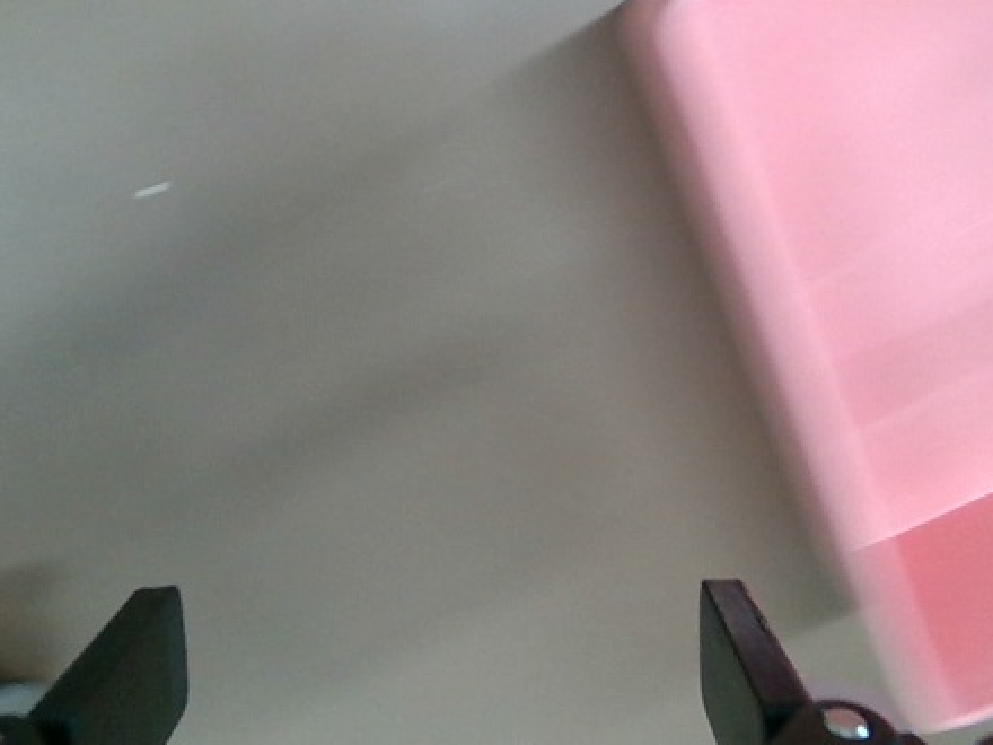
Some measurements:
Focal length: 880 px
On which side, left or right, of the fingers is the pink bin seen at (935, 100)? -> right
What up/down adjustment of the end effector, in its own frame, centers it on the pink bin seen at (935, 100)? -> up 11.1 cm
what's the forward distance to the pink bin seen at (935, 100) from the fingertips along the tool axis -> 21.9 cm
